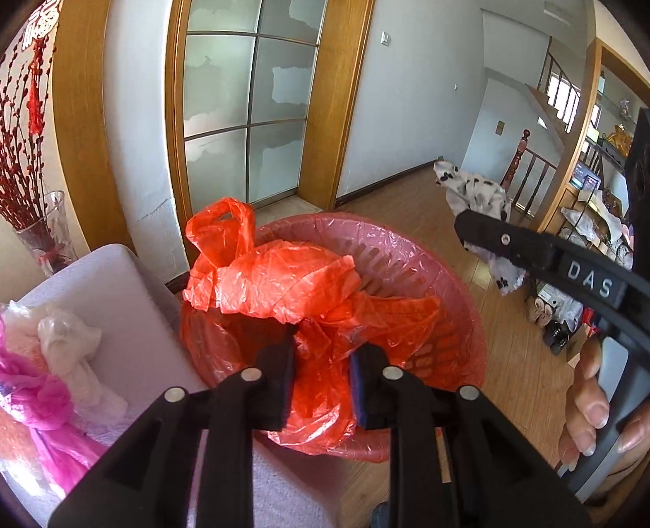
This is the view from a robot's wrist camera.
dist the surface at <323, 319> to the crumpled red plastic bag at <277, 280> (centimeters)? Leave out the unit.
2.5

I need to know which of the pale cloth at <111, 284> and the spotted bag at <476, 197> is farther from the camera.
pale cloth

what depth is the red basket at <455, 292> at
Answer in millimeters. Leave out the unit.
272

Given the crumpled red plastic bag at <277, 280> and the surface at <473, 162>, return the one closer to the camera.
crumpled red plastic bag at <277, 280>

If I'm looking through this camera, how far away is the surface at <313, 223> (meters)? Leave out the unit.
0.322

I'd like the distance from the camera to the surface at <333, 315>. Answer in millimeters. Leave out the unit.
100

